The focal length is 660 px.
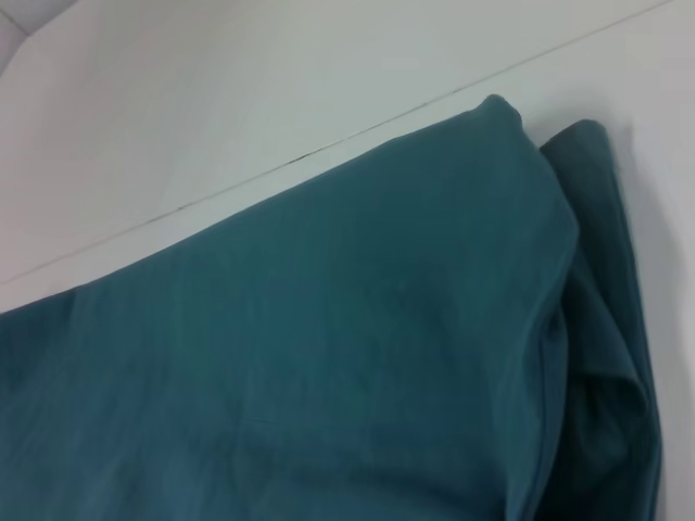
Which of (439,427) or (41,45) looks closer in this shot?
(439,427)

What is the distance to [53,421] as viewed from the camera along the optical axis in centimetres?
41.9

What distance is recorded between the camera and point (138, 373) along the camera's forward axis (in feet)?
1.283

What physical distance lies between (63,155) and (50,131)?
0.094 m

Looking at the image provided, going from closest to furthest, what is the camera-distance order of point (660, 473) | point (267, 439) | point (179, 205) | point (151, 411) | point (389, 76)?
point (660, 473) → point (267, 439) → point (151, 411) → point (389, 76) → point (179, 205)

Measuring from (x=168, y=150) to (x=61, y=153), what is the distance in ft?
0.711

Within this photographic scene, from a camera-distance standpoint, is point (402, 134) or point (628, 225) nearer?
point (628, 225)

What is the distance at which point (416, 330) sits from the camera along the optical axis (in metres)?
0.285

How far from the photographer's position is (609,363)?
23.2 cm

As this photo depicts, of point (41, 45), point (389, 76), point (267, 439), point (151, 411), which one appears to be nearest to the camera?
point (267, 439)

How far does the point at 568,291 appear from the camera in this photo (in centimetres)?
25.5

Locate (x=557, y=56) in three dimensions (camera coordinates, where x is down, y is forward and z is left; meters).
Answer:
(-0.107, 0.344, -0.106)

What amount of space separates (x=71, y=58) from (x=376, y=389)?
0.801 meters

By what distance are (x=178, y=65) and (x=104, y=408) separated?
15.15 inches

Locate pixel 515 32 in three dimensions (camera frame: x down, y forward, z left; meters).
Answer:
(-0.132, 0.376, -0.092)

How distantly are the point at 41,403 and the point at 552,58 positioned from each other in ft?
1.246

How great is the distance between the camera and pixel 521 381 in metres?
0.239

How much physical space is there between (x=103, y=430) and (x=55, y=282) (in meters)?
0.199

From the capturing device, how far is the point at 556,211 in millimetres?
271

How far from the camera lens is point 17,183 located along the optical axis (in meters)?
0.733

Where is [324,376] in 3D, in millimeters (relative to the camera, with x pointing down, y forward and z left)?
(52, 303, 13)

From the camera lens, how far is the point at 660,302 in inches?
9.40
